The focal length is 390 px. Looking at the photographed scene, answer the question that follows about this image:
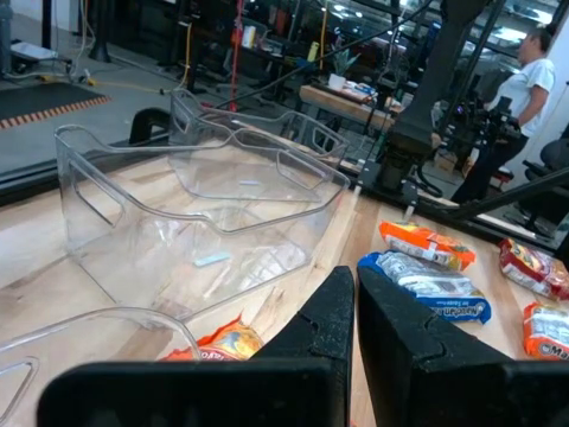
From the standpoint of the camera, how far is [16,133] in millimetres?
3108

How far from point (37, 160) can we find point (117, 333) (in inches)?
117.39

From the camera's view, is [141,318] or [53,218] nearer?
[141,318]

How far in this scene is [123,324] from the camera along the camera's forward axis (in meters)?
0.317

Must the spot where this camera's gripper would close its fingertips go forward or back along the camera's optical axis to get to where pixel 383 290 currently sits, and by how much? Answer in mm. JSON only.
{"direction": "back", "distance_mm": 23}

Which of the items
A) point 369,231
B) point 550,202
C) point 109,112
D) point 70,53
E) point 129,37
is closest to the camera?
point 369,231

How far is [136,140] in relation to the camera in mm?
740

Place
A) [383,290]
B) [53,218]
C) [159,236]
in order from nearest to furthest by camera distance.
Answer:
[383,290] → [159,236] → [53,218]

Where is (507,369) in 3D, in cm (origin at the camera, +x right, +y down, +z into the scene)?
(2.1, 1.5, 3.4)

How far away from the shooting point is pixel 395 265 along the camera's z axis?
466 mm

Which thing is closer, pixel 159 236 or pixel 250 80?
pixel 159 236

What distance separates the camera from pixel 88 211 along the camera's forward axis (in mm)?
328

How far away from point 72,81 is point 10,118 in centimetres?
165.8

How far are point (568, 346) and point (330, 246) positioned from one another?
30.9 cm

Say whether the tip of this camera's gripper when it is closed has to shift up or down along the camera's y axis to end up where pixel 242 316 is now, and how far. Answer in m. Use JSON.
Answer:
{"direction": "down", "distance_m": 0.075}

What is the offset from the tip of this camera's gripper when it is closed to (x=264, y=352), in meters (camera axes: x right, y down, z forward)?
(-0.023, 0.002, -0.047)

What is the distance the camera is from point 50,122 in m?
3.465

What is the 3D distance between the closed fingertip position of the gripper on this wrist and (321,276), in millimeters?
355

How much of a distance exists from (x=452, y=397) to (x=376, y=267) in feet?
1.454

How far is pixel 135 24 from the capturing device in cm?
565.0

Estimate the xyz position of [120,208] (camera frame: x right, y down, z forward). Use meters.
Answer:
(-0.125, -0.004, 0.306)

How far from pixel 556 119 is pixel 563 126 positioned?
0.141 metres

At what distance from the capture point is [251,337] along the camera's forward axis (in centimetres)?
28.9

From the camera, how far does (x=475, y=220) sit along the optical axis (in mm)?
782

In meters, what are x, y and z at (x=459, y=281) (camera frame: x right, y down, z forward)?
(0.223, 0.087, 0.469)

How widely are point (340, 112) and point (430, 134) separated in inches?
67.25

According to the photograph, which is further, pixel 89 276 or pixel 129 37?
pixel 129 37
